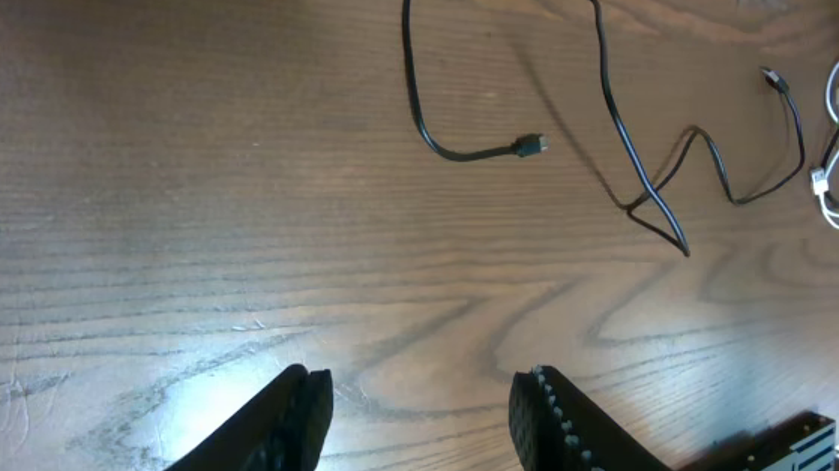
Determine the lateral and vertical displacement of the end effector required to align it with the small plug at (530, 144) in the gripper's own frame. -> right 7.0 cm, then down 2.2 cm
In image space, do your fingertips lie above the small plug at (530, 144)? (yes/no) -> no
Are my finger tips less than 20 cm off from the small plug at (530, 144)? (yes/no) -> no
